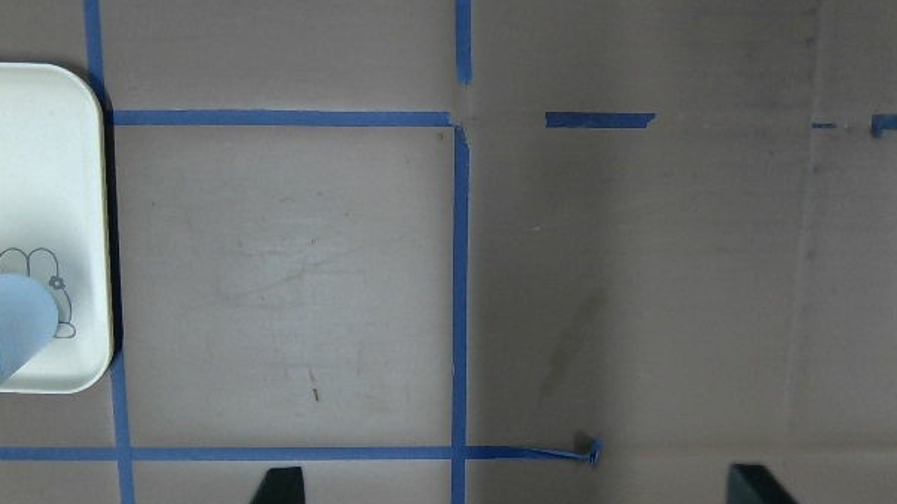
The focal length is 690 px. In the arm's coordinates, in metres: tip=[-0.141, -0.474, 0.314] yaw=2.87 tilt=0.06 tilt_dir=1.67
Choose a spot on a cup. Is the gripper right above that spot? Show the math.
Cup: at (20, 304)
Going straight down, the gripper lands at: (473, 236)
Gap right in the image ≈ -0.290 m
Gap up in the image ≈ -0.033 m
Image right, in the arm's axes = (cos(yaw), sin(yaw)) = (cos(2.87), sin(2.87)) = (-0.963, 0.268)
Image up, in the arm's axes = (-sin(yaw), cos(yaw)) = (-0.268, -0.963)
Move = gap right × image right + gap up × image up = -0.290 × (-0.963, 0.268) + (-0.033) × (-0.268, -0.963) = (0.288, -0.046) m
New position = tip + move = (-0.141, -0.474) + (0.288, -0.046) = (0.147, -0.520) m
Distance to move = √(0.288² + (-0.046)²) = 0.292 m
Lined up (within 0.02 m)? 0.292 ≥ 0.02, so no
